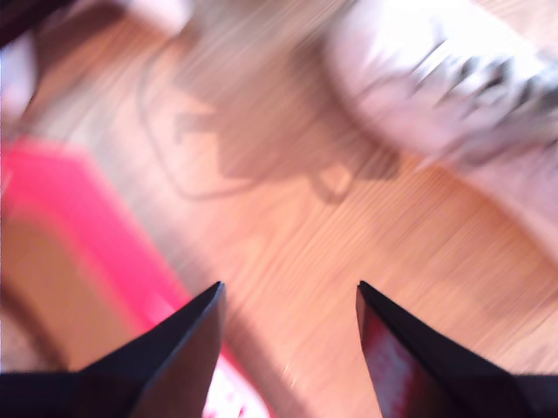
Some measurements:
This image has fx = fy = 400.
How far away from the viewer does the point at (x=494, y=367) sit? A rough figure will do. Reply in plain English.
It's about 8 cm away.
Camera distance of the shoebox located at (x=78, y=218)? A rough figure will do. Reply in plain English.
The depth is 29 cm.
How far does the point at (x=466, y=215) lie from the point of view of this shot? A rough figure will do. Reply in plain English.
Maybe 29 cm.
